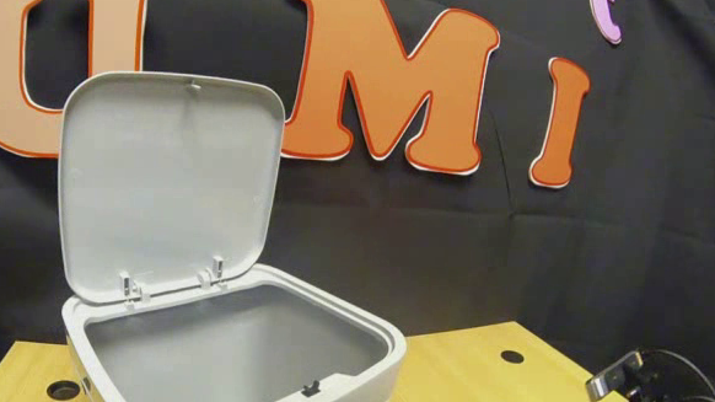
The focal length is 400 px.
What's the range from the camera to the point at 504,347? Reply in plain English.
Depth: 85.0 cm.
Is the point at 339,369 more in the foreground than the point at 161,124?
nope
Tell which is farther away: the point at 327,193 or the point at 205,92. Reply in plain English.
Looks like the point at 327,193.
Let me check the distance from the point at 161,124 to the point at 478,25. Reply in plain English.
Looks like 61.2 cm.
